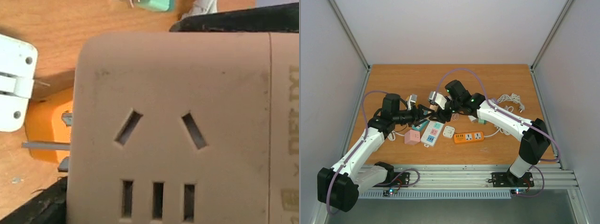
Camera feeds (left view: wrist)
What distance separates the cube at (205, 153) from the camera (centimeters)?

The camera sees the cube at (205, 153) at a depth of 7.6 cm.

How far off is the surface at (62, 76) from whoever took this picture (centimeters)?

From the viewpoint of this photo, the surface at (62, 76) is 33.1 cm away.

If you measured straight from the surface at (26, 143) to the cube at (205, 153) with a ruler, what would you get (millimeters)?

The straight-line distance between the surface at (26, 143) and the cube at (205, 153) is 255 mm.

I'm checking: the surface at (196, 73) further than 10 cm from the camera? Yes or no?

No

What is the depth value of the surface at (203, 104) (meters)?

The z-distance from the camera to the surface at (203, 104) is 0.076 m.

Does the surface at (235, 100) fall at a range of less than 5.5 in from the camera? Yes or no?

Yes

